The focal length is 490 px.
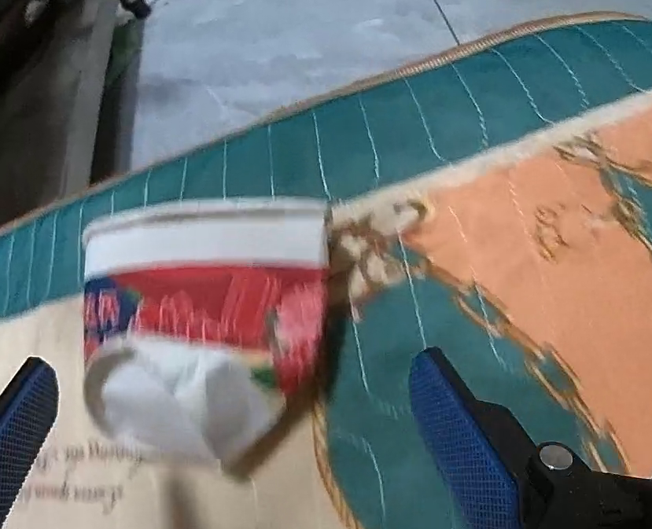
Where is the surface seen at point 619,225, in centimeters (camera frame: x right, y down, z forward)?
(8.6, -0.9, 12.2)

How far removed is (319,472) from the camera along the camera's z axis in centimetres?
13.1

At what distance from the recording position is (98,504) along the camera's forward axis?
14.8cm

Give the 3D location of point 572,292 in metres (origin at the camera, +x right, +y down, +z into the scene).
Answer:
(0.070, 0.009, 0.123)

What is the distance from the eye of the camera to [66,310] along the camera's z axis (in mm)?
182

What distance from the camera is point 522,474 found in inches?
2.94

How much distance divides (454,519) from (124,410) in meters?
0.097

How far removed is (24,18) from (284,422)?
634mm

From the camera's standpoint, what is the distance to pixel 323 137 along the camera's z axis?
16.9 centimetres

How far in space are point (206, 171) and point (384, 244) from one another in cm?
7.8

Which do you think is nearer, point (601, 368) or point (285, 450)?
point (601, 368)

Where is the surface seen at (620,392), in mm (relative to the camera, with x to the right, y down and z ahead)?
(80, 35, 109)

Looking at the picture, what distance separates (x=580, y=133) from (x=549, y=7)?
1.361ft

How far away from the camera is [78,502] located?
0.150 meters

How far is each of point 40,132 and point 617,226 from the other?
54.6 centimetres

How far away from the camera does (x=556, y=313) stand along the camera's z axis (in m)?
0.123

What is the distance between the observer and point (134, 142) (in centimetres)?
56.3

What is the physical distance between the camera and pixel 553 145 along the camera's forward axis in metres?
0.136

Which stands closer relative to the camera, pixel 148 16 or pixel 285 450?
pixel 285 450

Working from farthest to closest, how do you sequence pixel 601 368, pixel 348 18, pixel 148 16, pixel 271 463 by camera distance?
pixel 148 16 → pixel 348 18 → pixel 271 463 → pixel 601 368

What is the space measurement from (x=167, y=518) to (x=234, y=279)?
8.5 cm

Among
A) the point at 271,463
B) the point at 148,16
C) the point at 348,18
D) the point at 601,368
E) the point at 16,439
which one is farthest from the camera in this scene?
the point at 148,16

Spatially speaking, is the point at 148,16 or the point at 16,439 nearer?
the point at 16,439
